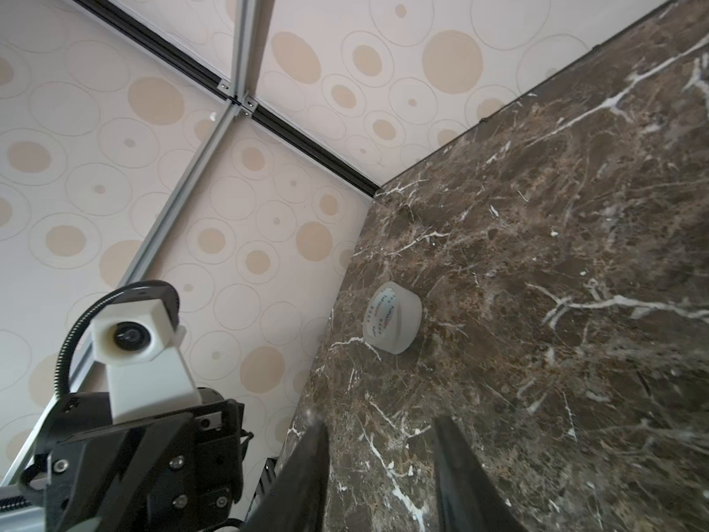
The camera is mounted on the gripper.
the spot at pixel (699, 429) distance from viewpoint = 16 cm
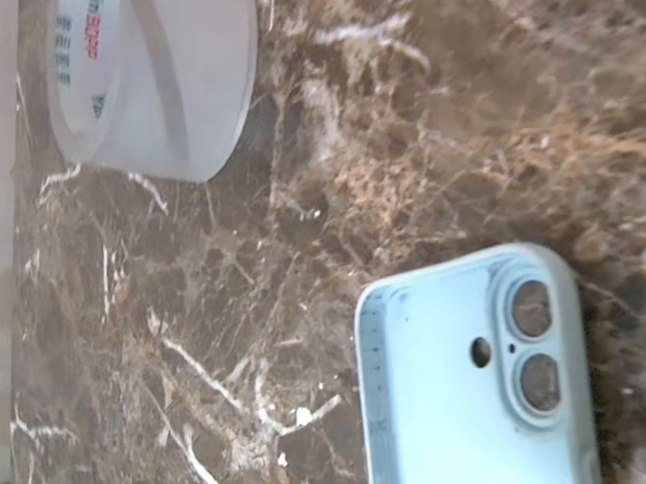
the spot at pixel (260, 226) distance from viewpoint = 24 cm
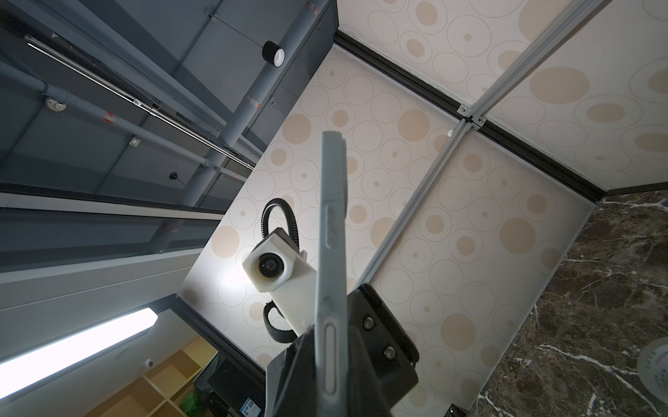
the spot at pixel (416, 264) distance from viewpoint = 75 cm
